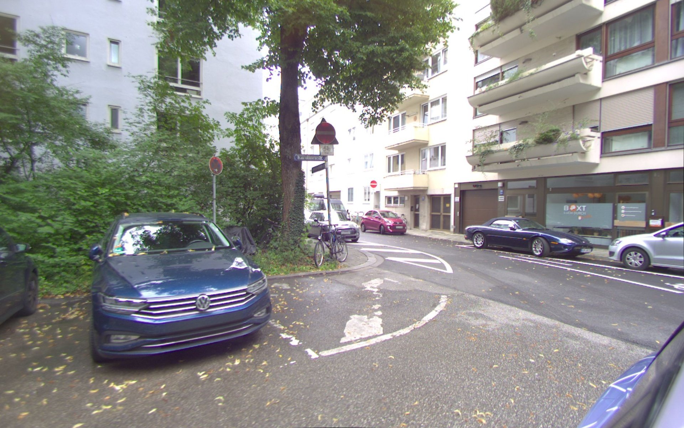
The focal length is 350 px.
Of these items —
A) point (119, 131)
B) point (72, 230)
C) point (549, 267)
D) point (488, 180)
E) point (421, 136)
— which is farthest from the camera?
point (421, 136)

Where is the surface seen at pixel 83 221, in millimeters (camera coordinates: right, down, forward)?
(-5507, 237, 7684)

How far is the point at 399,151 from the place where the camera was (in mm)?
25750

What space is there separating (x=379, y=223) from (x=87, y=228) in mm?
16538

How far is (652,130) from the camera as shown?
1236 cm

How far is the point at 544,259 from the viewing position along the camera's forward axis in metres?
11.0

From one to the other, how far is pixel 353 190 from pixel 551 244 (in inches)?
881

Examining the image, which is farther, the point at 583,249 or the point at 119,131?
the point at 119,131

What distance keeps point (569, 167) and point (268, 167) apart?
482 inches

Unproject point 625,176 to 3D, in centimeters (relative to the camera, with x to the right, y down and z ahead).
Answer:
(1287, -144, 1579)

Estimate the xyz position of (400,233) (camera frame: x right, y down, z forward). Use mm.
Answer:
(4015, 1408, 22522)

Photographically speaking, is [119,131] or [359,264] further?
[119,131]

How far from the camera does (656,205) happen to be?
39.3ft

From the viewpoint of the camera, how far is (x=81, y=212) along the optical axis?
23.3ft

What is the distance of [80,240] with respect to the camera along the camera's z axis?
712 cm

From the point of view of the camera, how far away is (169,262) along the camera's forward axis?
3821 mm

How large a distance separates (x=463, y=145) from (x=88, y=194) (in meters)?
17.8

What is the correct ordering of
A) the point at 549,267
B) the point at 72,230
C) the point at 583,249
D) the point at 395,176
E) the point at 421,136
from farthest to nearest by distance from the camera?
the point at 395,176 → the point at 421,136 → the point at 583,249 → the point at 549,267 → the point at 72,230

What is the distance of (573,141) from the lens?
41.6 ft

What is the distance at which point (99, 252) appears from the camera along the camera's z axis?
4245 mm

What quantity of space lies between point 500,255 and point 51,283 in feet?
36.9

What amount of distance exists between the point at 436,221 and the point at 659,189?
38.3ft

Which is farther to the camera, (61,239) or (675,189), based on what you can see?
(675,189)
